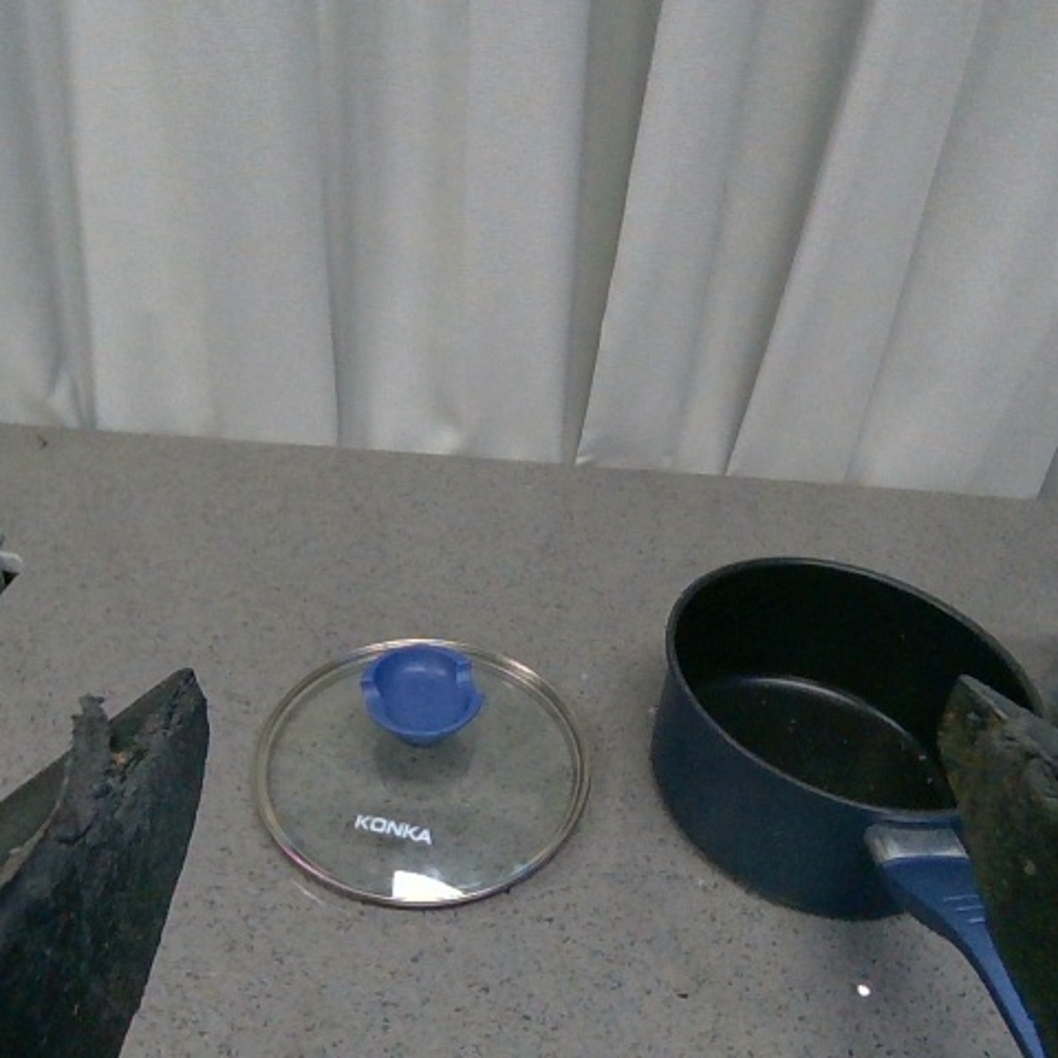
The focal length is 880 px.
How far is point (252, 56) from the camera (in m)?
0.57
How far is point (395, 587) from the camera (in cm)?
57.7
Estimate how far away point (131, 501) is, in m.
0.65
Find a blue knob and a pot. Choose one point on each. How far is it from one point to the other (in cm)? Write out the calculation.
Blue knob: at (422, 693), depth ~ 43.3 cm
Pot: at (812, 671), depth ~ 50.6 cm
Difference across the image ~ 21.9 cm
Depth difference = 50.6 - 43.3 = 7.3 cm
Distance = sqrt(difference across the image**2 + depth difference**2) = sqrt(21.9**2 + 7.3**2) = 23.1 cm
